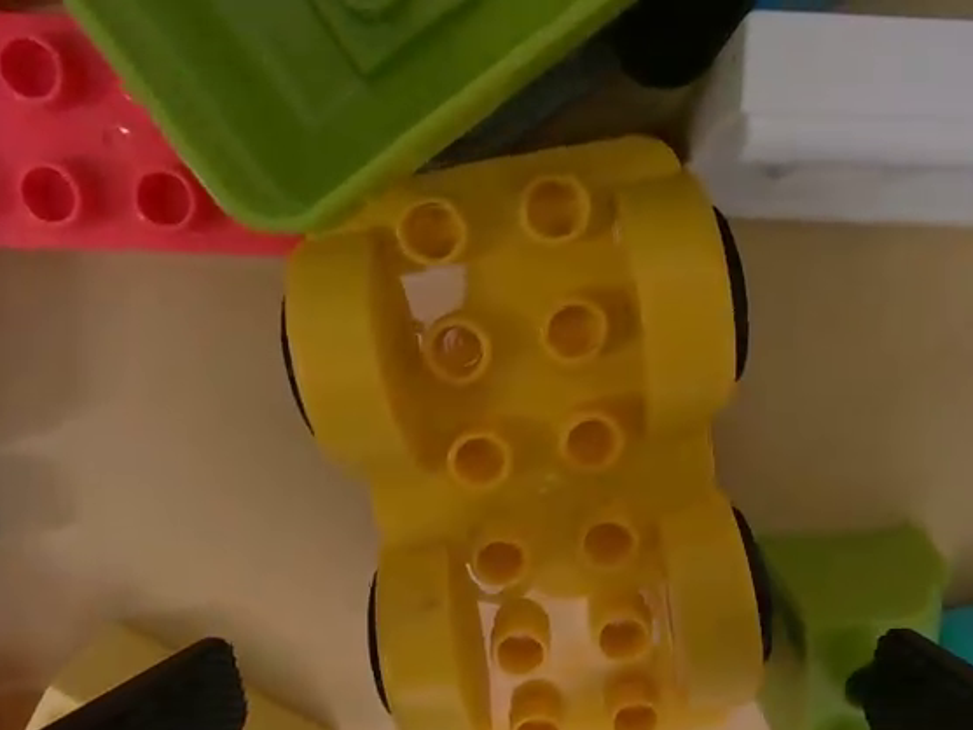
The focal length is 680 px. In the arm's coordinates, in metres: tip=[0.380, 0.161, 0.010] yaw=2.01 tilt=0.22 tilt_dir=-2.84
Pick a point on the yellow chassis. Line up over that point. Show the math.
Yellow chassis: at (549, 463)
Spot straight below the gripper: (554, 635)
Error right in the image ≈ 0.000 m
Error up in the image ≈ 0.028 m
Image right, in the arm's axes = (cos(yaw), sin(yaw)) = (cos(2.01), sin(2.01)) = (-0.425, 0.905)
Image up, in the arm's axes = (-sin(yaw), cos(yaw)) = (-0.905, -0.425)
Move = error right × image right + error up × image up = 0.000 × (-0.425, 0.905) + 0.028 × (-0.905, -0.425) = (-0.025, -0.012) m
Target = tip + move = (0.380, 0.161) + (-0.025, -0.012) = (0.355, 0.149) m
Length of the move = √((-0.025)² + (-0.012)²) = 0.028 m
Already lined up (within 0.02 m)? 0.028 ≥ 0.02, so no
